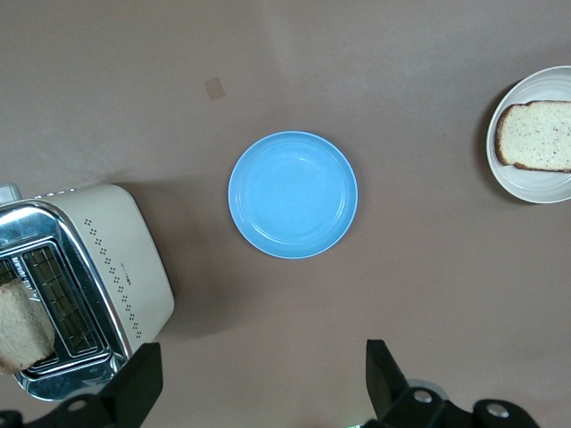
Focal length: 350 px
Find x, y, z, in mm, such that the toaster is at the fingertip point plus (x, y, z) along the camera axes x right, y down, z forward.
[-227, -26, 227]

